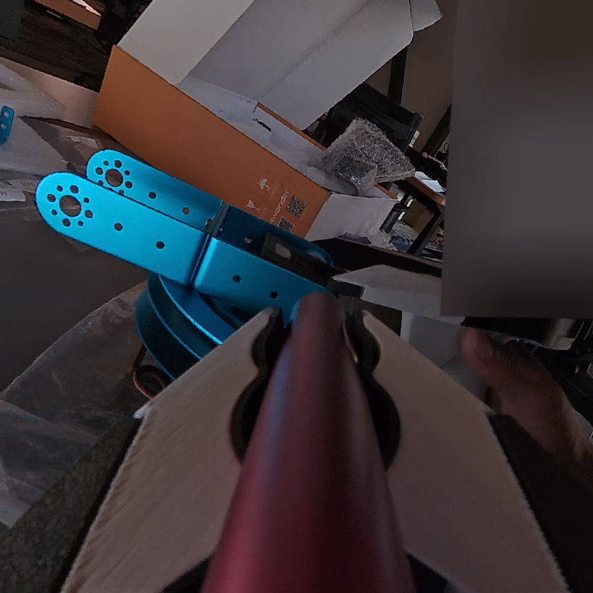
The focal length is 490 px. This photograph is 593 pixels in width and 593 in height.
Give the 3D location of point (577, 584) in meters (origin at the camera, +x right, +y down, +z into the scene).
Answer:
(0.037, 0.038, 0.058)

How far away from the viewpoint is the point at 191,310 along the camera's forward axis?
20.2 centimetres

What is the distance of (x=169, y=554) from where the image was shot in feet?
0.214

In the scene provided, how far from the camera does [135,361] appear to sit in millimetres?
272

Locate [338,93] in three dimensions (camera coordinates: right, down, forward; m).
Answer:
(0.070, -0.311, 0.823)

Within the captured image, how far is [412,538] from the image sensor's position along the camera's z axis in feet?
0.215

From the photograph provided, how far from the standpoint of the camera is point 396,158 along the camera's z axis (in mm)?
775

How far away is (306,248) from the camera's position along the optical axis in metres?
0.268

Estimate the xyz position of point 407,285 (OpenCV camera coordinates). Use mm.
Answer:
(50, -4, 219)

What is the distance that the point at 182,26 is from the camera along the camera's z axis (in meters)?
0.542

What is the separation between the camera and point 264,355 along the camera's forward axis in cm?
11.2

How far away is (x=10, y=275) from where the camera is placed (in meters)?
0.291
